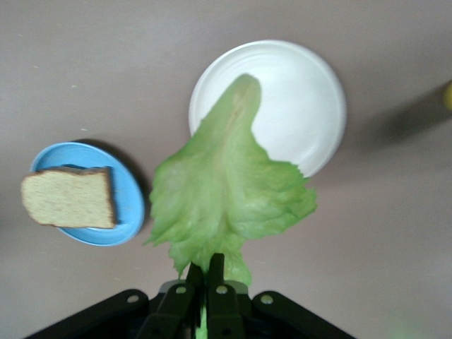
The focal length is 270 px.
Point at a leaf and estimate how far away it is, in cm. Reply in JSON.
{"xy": [220, 194], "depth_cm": 14.3}
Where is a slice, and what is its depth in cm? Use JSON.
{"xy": [61, 197], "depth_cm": 44.7}
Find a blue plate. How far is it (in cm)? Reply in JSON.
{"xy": [73, 155], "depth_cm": 43.3}
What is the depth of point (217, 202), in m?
0.143
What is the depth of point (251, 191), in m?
0.144
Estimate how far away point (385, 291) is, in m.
0.478
